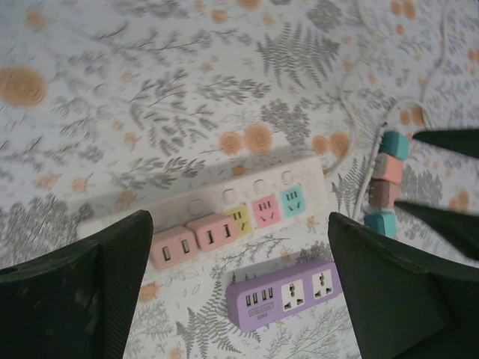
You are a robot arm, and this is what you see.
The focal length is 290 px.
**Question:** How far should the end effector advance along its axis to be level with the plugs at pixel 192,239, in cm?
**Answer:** ~4.9 cm

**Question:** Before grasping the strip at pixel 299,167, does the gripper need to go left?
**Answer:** no

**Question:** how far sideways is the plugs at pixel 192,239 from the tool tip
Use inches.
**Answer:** left: 1.7 in

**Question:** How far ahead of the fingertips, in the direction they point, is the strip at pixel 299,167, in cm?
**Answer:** ~17.6 cm

